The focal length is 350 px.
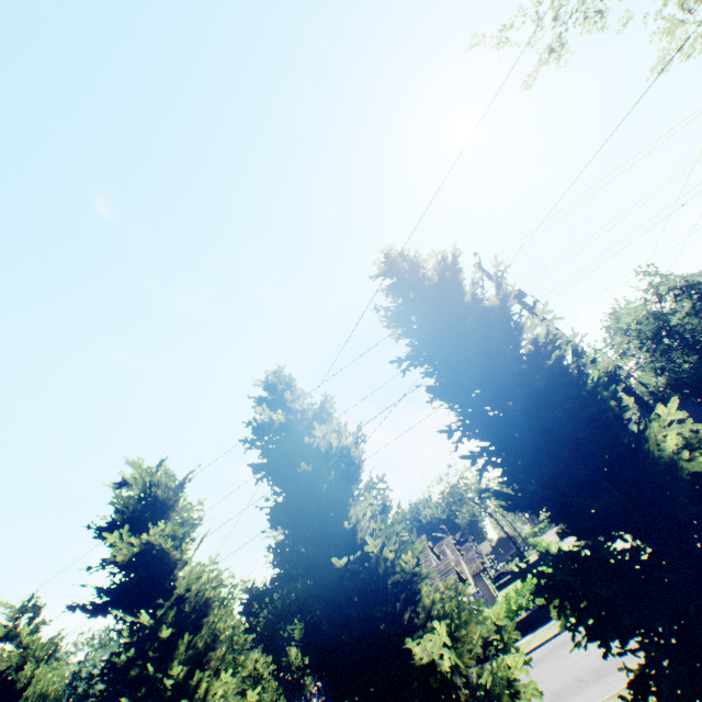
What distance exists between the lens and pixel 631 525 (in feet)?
22.5

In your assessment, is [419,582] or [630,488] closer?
[630,488]

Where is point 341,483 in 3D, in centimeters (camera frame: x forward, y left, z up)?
(938, 25, -353)

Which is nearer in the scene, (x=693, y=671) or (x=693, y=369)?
(x=693, y=671)

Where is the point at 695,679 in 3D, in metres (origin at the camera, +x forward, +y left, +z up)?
(4.86, -4.78, -4.55)

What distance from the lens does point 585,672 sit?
11344mm

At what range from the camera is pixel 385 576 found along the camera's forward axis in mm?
7172

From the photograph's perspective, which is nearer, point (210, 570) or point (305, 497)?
point (305, 497)

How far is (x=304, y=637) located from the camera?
284 inches

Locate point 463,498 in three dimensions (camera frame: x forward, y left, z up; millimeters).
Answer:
(76062, -24364, -31970)

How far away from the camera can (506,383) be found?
879 centimetres

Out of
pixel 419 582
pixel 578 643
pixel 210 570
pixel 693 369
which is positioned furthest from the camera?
pixel 693 369

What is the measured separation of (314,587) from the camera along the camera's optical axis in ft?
24.1

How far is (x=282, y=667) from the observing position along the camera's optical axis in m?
69.6

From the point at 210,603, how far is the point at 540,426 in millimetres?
9652

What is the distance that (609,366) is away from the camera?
26.2 ft

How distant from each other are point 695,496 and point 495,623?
14.8 feet

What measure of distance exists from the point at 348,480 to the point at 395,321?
4609mm

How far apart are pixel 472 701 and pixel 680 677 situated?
3117 mm

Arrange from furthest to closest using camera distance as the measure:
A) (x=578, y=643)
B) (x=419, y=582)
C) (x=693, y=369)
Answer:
(x=693, y=369), (x=419, y=582), (x=578, y=643)

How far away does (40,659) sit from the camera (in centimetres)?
1084

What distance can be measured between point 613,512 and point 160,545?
35.2 ft

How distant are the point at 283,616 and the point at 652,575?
78.1 metres
